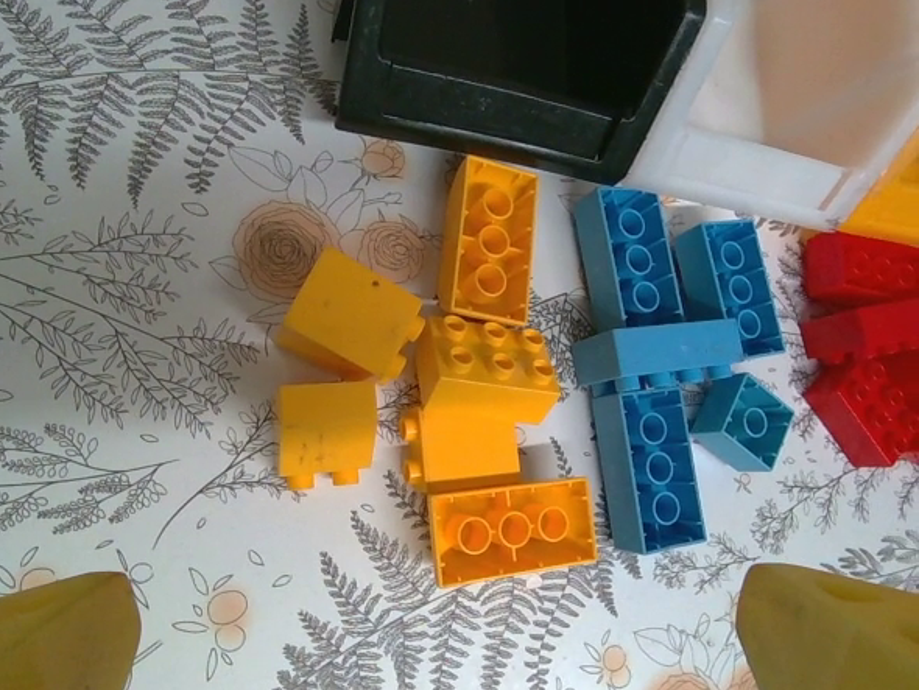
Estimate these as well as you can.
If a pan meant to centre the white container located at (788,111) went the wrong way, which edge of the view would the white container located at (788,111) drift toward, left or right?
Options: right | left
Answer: right
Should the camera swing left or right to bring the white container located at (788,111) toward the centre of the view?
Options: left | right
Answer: right
